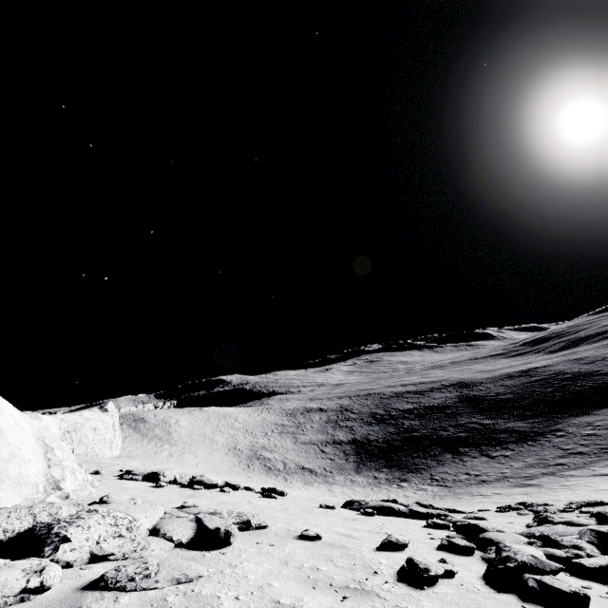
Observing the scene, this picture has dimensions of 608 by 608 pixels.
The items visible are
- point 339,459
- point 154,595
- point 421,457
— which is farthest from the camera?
point 339,459

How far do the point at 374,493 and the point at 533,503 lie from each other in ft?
84.7

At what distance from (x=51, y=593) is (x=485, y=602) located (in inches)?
182

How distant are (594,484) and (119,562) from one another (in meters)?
34.7

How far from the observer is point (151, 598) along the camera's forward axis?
3066 mm

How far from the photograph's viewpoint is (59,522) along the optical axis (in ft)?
13.5

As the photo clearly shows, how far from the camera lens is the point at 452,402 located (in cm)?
7331

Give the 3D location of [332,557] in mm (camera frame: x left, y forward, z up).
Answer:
(-450, 4887, -4070)

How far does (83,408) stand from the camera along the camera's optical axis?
1836 inches

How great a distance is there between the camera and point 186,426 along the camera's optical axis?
67.4 meters

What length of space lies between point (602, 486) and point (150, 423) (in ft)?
232

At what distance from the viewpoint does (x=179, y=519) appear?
5.47 m

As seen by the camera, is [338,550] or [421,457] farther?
[421,457]

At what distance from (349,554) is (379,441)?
63.0 meters

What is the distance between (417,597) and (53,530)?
4592 millimetres

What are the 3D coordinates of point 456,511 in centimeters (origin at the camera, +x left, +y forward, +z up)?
(-768, 1530, -1045)

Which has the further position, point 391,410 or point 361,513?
point 391,410

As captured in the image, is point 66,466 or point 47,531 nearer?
point 47,531

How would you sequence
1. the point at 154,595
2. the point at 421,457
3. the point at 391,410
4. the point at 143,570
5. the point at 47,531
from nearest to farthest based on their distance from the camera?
the point at 154,595
the point at 143,570
the point at 47,531
the point at 421,457
the point at 391,410

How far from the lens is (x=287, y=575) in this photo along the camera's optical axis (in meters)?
3.96

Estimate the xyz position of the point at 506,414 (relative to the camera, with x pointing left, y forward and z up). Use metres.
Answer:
(-37.55, 56.28, -20.49)

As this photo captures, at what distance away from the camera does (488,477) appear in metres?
36.0

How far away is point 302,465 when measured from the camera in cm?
5434
